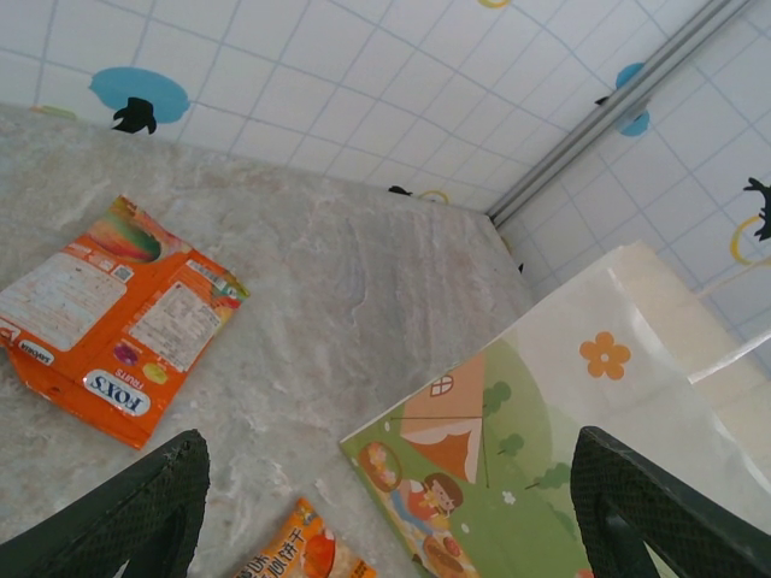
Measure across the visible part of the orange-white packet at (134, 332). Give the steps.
Physical size ≈ 12.5 cm
Edges: (38, 266), (189, 370)
Apparent size = sqrt((189 - 38)^2 + (370 - 266)^2) = 183 px
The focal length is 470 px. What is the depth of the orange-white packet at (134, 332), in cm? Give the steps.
Depth = focal length * physical size / apparent size = 470 * 12.5 / 183 = 32.1 cm
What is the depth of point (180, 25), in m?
0.43
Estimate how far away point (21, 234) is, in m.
0.35
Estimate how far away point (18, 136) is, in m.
0.40
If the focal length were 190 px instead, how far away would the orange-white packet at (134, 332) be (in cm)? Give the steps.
Depth = focal length * physical size / apparent size = 190 * 12.5 / 183 = 13.0 cm
